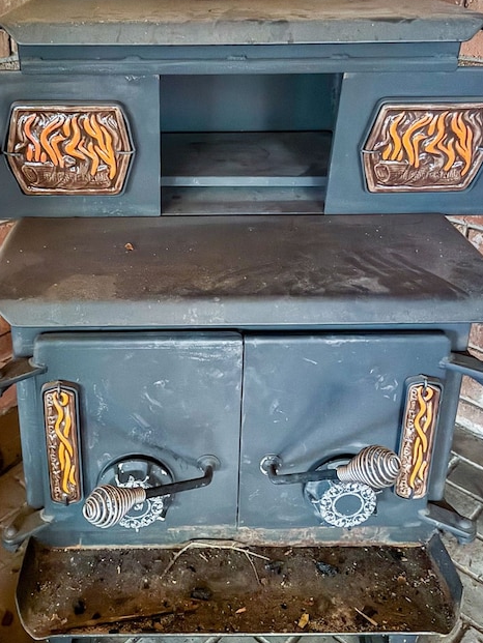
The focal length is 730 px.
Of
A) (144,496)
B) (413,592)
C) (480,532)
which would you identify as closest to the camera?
(144,496)

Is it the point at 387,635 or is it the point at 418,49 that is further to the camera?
the point at 387,635

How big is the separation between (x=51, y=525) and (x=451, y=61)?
3.43 feet

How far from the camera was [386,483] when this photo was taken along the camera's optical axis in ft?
3.58

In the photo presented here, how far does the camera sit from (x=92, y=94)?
1.18 m

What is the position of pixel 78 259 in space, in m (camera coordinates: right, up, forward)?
(-0.26, 0.10, 1.19)

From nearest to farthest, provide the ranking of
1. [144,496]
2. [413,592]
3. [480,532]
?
[144,496] < [413,592] < [480,532]

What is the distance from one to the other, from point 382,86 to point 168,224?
438mm

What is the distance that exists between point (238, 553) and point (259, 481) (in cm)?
19

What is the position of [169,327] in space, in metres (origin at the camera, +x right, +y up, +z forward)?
(-0.11, -0.01, 1.14)

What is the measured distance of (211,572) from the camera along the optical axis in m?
1.35

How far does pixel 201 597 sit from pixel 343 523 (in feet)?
0.92

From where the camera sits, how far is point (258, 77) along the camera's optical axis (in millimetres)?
1521

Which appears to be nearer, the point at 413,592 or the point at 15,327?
the point at 15,327

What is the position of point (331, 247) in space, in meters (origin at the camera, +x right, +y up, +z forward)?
(0.15, 0.13, 1.24)

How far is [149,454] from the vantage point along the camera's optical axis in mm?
1232

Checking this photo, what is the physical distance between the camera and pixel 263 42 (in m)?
1.12

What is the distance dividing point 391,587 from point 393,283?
1.85ft

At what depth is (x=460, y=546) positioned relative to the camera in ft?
5.58

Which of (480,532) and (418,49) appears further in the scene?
(480,532)

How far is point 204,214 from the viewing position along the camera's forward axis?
4.40 ft

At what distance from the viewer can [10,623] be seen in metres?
1.50

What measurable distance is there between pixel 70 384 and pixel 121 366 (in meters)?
0.08
